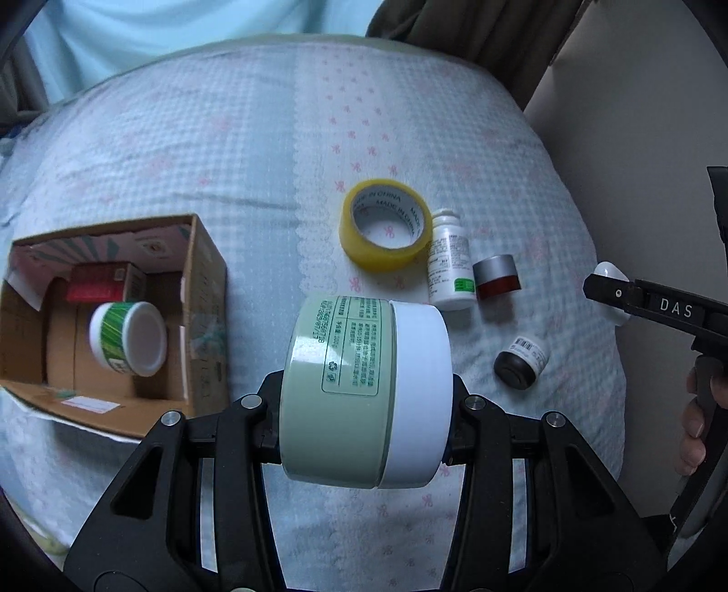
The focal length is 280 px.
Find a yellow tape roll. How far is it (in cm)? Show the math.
Location: (385, 227)
Endpoints: (340, 225), (432, 225)
Span in the image = 432 - 340 = 92 px
Actual span ~ 9.3 cm
Depth = focal length * actual span / span in the image = 280 * 9.3 / 92 = 28.3 cm
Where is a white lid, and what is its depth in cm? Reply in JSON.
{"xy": [423, 375], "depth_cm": 6.9}
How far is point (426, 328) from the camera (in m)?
0.082
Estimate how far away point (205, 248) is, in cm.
19.5
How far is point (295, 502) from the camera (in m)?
0.195
